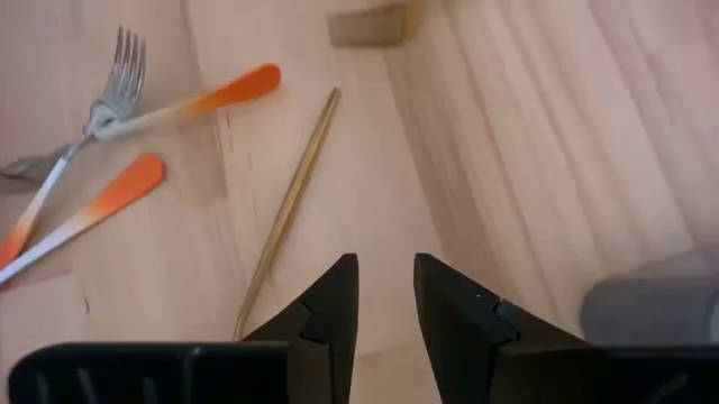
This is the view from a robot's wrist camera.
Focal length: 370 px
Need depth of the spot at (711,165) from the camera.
218 millimeters

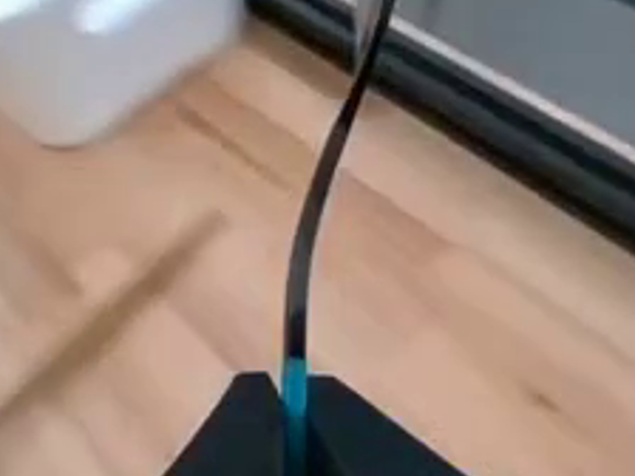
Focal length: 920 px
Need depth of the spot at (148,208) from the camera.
390 millimeters

